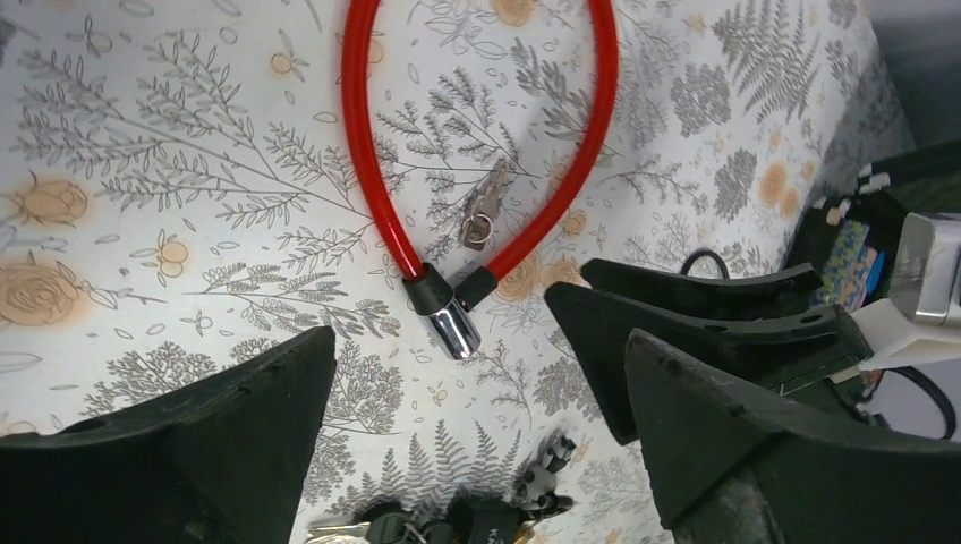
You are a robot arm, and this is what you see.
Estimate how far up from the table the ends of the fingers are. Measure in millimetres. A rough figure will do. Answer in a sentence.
I'd estimate 134 mm.

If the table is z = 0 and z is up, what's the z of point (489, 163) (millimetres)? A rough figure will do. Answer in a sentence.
It's 0 mm up.

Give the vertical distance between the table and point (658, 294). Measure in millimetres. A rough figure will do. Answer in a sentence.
Its height is 80 mm.

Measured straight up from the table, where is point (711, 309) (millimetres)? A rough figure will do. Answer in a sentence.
Its height is 105 mm.

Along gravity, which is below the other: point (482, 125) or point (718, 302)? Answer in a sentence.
Point (482, 125) is lower.

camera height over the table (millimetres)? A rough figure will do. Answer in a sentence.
It's 251 mm up.

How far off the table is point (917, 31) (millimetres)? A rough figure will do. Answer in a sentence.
It's 22 mm up.

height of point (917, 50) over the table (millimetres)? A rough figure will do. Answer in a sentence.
Its height is 19 mm.

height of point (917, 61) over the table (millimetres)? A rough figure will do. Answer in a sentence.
Its height is 16 mm.

